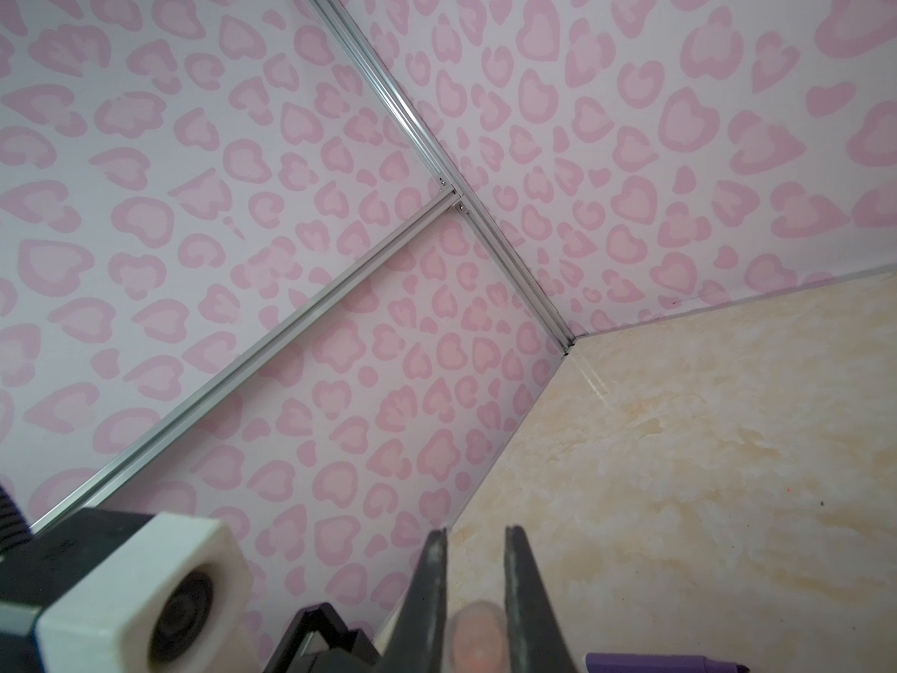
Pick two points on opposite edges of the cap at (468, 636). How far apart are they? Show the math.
Physical span ≈ 1.0 cm
Edge pixels: (445, 636), (506, 636)
Span in the image = 506 - 445 = 61 px
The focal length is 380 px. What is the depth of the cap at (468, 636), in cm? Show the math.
Depth = focal length · physical span / span in the image = 380 · 1.0 / 61 = 6.2 cm
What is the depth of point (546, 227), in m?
0.726
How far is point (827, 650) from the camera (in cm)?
23.7
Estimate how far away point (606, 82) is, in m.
0.511
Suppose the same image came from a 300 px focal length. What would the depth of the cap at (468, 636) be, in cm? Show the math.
Depth = focal length · physical span / span in the image = 300 · 1.0 / 61 = 4.9 cm
